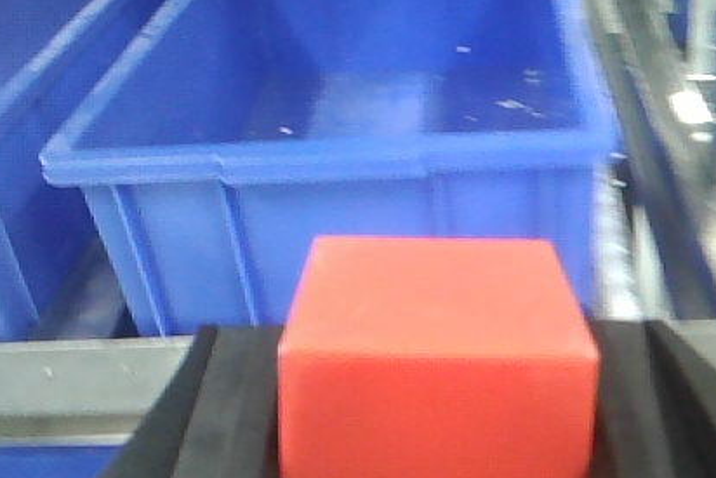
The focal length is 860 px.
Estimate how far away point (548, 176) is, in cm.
49.8
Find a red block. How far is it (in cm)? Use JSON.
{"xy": [438, 358], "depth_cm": 8.2}
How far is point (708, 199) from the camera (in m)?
0.740
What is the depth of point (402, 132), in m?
0.849
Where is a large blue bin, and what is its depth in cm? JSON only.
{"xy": [391, 80], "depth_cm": 94.1}
